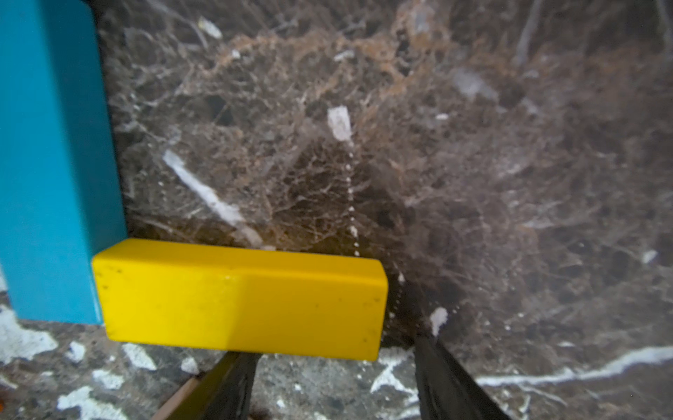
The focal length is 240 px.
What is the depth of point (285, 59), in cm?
7.0
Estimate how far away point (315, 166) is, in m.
0.078
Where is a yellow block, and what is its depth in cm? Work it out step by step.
Pixel: (202, 296)
Opposite edges: (97, 287), (384, 311)
Span in pixels = √((384 - 97)² + (311 - 287)²) = 288 px
Physical span ≈ 8.7 cm
Depth = focal length × physical span / span in pixels = 240 × 8.7 / 288 = 7.2 cm
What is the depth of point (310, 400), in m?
0.104
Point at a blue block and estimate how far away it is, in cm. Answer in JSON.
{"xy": [61, 212], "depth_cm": 6.6}
